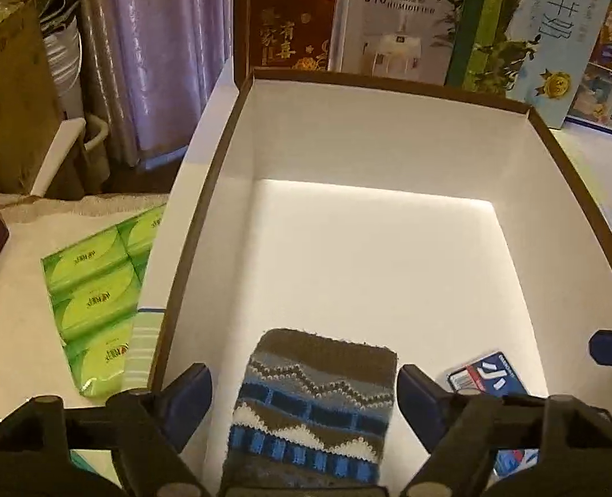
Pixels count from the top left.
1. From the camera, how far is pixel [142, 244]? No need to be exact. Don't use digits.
Fifty-eight centimetres.
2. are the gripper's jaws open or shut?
they're open
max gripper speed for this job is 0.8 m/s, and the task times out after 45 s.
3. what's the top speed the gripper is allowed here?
the gripper's top speed is 0.8 m/s.
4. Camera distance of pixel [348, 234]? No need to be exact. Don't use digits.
Thirty-six centimetres.
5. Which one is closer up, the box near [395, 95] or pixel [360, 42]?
The box near [395, 95].
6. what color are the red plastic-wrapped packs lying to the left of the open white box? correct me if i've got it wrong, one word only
green
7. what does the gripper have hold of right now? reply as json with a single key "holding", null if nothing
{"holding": null}
